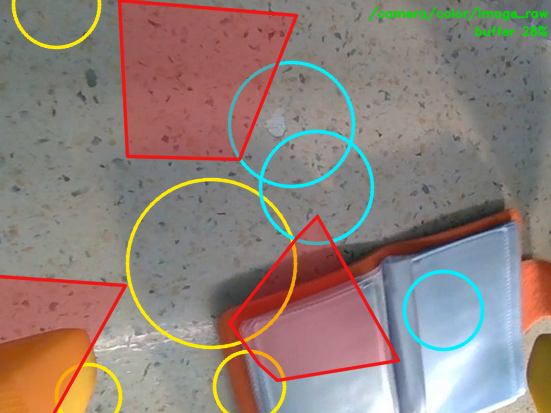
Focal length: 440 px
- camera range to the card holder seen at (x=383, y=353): 7.2 inches.
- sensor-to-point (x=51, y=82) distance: 5.5 inches.
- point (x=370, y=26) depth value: 6.5 inches.
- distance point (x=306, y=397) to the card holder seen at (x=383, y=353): 1.4 inches.
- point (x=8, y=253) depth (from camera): 5.8 inches.
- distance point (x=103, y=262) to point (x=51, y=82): 2.4 inches.
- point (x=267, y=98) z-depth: 6.3 inches.
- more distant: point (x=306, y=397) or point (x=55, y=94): Point (x=306, y=397).
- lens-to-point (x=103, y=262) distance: 6.2 inches.
